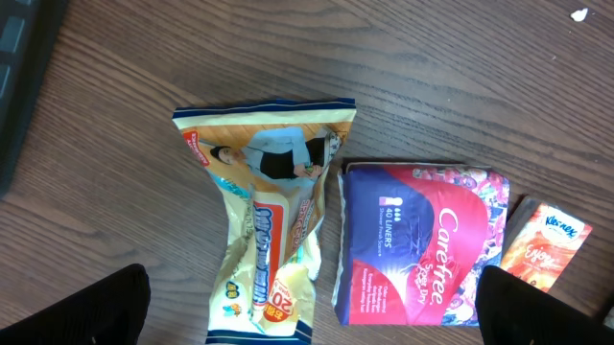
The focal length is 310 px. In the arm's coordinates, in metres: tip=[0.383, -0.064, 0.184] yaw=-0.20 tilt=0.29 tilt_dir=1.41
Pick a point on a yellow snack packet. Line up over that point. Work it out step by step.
Yellow snack packet: pixel (269, 220)
Going straight down, the gripper lands at: (308, 194)
Error right in the image ≈ -0.026 m
Error up in the image ≈ -0.017 m
Image right, in the arm's axes = (cos(yaw), sin(yaw)) = (cos(-0.20), sin(-0.20)) = (0.980, -0.199)
Image up, in the arm's axes = (-sin(yaw), cos(yaw)) = (0.199, 0.980)
Move = error right × image right + error up × image up = -0.026 × (0.980, -0.199) + (-0.017) × (0.199, 0.980) = (-0.029, -0.011) m
Target = tip + move = (0.383, -0.064) + (-0.029, -0.011) = (0.354, -0.075) m
Length of the move = √((-0.029)² + (-0.011)²) = 0.031 m
Lined up to begin with (within 0.02 m)? 0.031 ≥ 0.02, so no
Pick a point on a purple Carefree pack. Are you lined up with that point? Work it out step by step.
Purple Carefree pack: pixel (421, 243)
Going straight down, the gripper lands at: (308, 194)
Error right in the image ≈ 0.083 m
Error up in the image ≈ -0.038 m
Image right, in the arm's axes = (cos(yaw), sin(yaw)) = (cos(-0.20), sin(-0.20)) = (0.980, -0.199)
Image up, in the arm's axes = (-sin(yaw), cos(yaw)) = (0.199, 0.980)
Move = error right × image right + error up × image up = 0.083 × (0.980, -0.199) + (-0.038) × (0.199, 0.980) = (0.074, -0.054) m
Target = tip + move = (0.383, -0.064) + (0.074, -0.054) = (0.457, -0.118) m
Length of the move = √(0.074² + (-0.054)²) = 0.092 m
Lined up (within 0.02 m)? 0.092 ≥ 0.02, so no
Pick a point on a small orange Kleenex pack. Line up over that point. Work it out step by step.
Small orange Kleenex pack: pixel (547, 243)
Going straight down, the gripper lands at: (308, 194)
Error right in the image ≈ 0.203 m
Error up in the image ≈ -0.051 m
Image right, in the arm's axes = (cos(yaw), sin(yaw)) = (cos(-0.20), sin(-0.20)) = (0.980, -0.199)
Image up, in the arm's axes = (-sin(yaw), cos(yaw)) = (0.199, 0.980)
Move = error right × image right + error up × image up = 0.203 × (0.980, -0.199) + (-0.051) × (0.199, 0.980) = (0.189, -0.090) m
Target = tip + move = (0.383, -0.064) + (0.189, -0.090) = (0.572, -0.154) m
Length of the move = √(0.189² + (-0.090)²) = 0.209 m
Lined up to begin with (within 0.02 m)? 0.209 ≥ 0.02, so no
